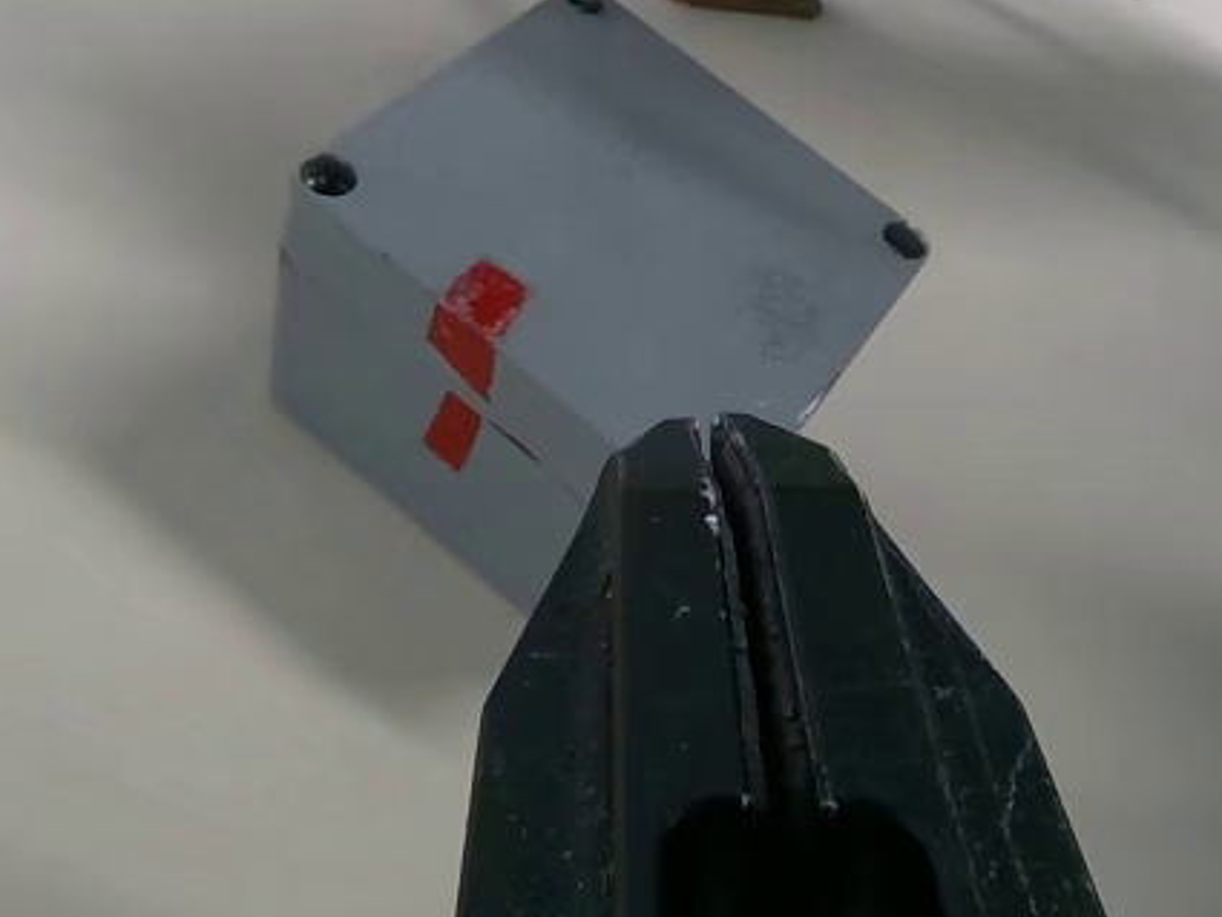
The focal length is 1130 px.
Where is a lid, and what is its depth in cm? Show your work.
Location: (631, 211)
Edge pixels: (403, 98), (811, 407)
Apparent size = √((811 − 403)² + (407 − 98)²) = 512 px
Physical size ≈ 7.5 cm
Depth = focal length × physical size ÷ apparent size = 1130 × 7.5 ÷ 512 = 16.6 cm
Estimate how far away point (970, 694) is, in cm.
6.5
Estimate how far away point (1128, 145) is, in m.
0.322
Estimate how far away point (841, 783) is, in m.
0.057
